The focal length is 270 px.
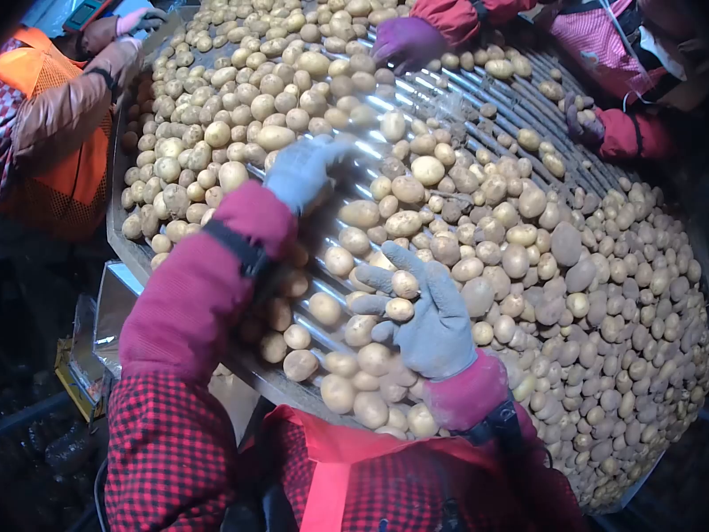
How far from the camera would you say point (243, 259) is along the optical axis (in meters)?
0.258

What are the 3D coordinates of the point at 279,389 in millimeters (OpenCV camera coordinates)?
(-105, 171, 342)

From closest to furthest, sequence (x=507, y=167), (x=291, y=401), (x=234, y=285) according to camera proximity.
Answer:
(x=234, y=285)
(x=291, y=401)
(x=507, y=167)

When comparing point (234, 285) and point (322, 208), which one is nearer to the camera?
point (234, 285)

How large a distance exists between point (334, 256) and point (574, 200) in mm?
459

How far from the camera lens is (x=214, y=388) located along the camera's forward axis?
0.568 meters

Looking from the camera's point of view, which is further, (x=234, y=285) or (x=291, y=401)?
(x=291, y=401)

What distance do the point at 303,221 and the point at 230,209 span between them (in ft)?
0.454

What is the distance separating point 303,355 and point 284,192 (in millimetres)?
215

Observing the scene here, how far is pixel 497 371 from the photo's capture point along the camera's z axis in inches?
9.81

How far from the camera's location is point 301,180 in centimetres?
29.8

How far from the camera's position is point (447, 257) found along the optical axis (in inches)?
13.35

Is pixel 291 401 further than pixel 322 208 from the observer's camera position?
No

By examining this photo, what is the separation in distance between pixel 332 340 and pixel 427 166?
0.290 m

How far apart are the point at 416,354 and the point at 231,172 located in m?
0.351

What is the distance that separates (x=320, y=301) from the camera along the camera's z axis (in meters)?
0.357

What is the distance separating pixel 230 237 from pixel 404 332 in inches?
8.16

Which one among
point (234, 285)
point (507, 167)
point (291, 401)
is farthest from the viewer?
point (507, 167)

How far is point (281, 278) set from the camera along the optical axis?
35.0 centimetres

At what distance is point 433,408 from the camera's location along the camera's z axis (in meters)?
0.274

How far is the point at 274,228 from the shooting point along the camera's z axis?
26.4 cm

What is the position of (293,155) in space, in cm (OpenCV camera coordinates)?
(-7.2, -13.1, 29.8)

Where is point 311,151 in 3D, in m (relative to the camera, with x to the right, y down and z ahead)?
(-0.051, -0.134, 0.298)
